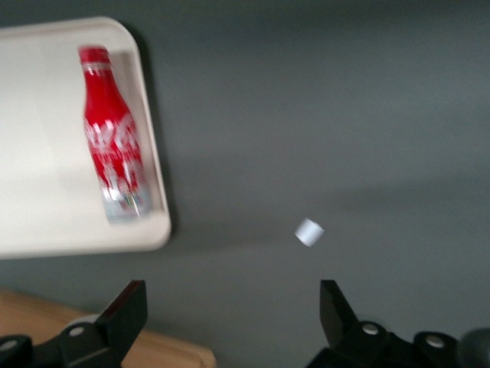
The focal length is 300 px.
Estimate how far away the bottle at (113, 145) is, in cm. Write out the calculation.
Real size: about 18.8 cm
Opposite edges: (93, 46), (129, 219)
Size in the image = sqrt((129 - 93)^2 + (219 - 46)^2) = 177 px
Depth = focal length * real size / size in the image = 300 * 18.8 / 177 = 31.9 cm
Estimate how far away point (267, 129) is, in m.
0.342
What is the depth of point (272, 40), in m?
0.316
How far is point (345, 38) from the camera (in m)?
0.311
